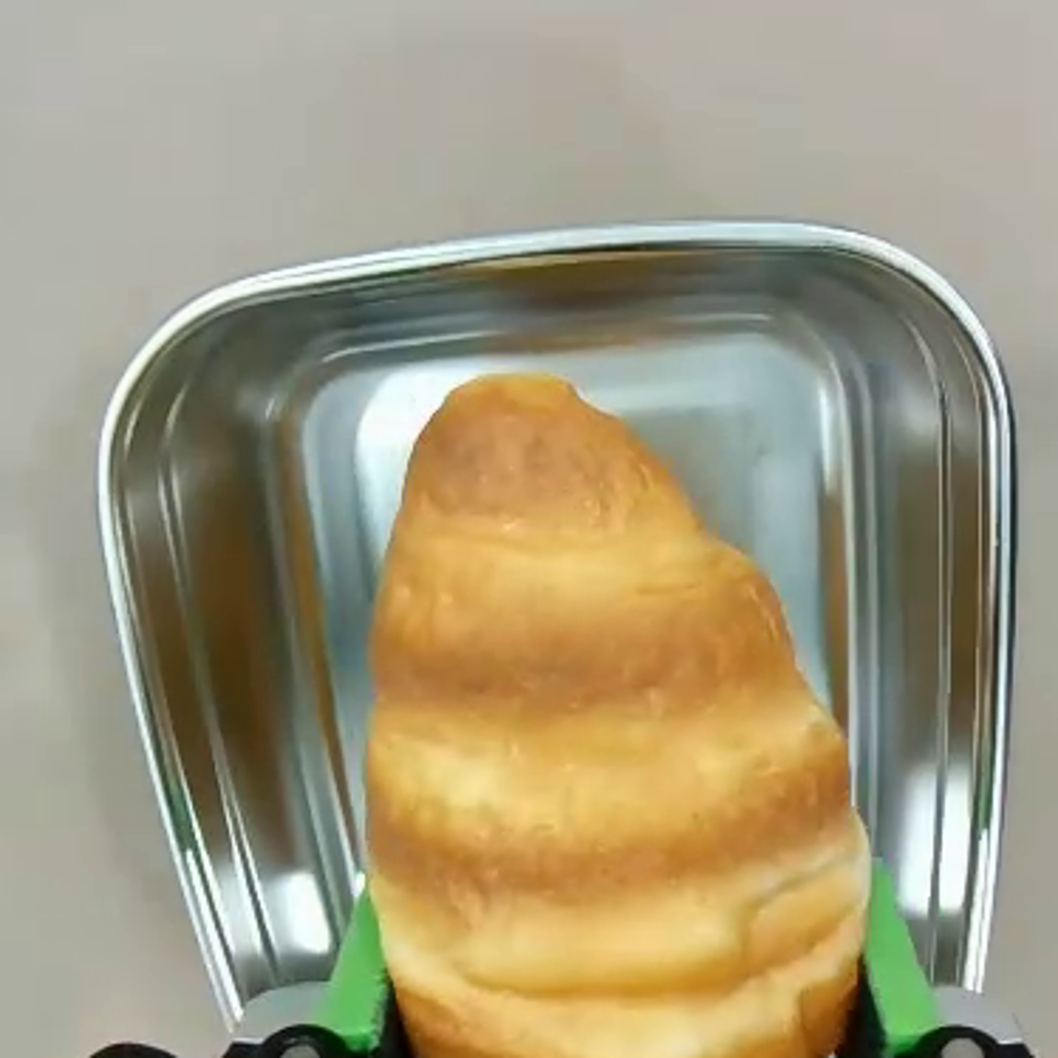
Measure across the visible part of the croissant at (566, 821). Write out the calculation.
Actual size: about 5.5 cm
Endpoints: (369, 821), (858, 821)
Apparent size = 858 - 369 = 489 px
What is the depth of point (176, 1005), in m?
0.223
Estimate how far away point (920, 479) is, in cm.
16.6
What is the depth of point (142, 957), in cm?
21.9
